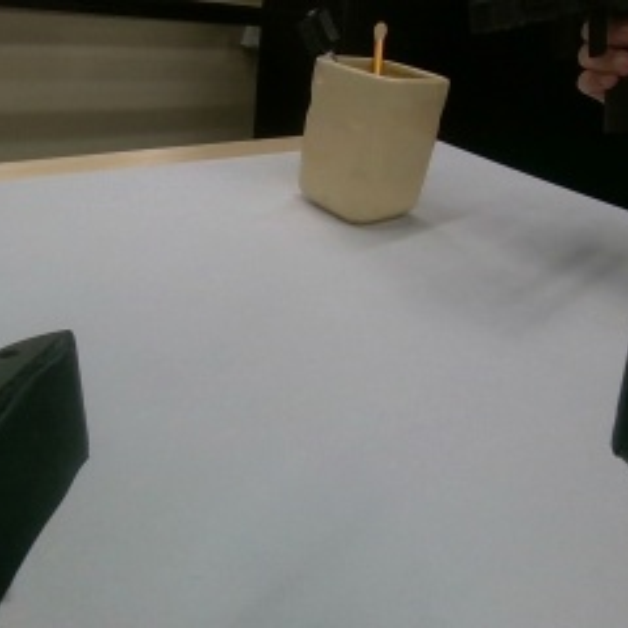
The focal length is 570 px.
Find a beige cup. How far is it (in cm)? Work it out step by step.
Position in the image: (372, 124)
Opposite edges: (358, 219), (382, 70)
Apparent size = √((382 − 358)² + (219 − 70)²) = 151 px
True size ≈ 10.6 cm
Depth = focal length × true size ÷ apparent size = 570 × 10.6 ÷ 151 = 40.0 cm
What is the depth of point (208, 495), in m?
0.20
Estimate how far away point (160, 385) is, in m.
0.25
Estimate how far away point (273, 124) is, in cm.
144.7
